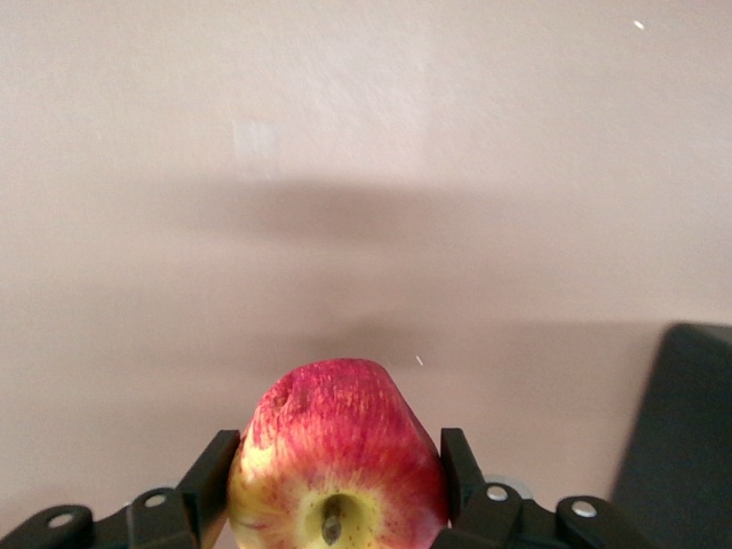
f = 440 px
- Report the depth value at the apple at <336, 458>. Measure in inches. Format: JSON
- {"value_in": 4.9}
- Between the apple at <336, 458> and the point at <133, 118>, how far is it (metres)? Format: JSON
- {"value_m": 0.212}
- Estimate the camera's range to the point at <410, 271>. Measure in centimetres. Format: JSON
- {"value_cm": 26.7}
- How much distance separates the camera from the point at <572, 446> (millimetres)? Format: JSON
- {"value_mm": 309}
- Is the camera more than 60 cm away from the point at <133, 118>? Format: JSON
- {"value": false}
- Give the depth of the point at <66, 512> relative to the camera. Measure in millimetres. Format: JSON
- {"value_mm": 102}
